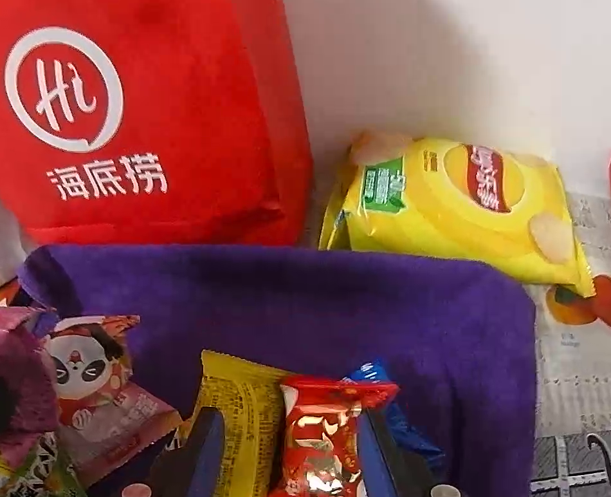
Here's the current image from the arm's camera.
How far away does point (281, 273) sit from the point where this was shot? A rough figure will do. 0.24 meters
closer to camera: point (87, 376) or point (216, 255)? point (87, 376)
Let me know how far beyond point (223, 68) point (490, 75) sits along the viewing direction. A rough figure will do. 0.09 meters
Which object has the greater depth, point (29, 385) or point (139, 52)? point (139, 52)
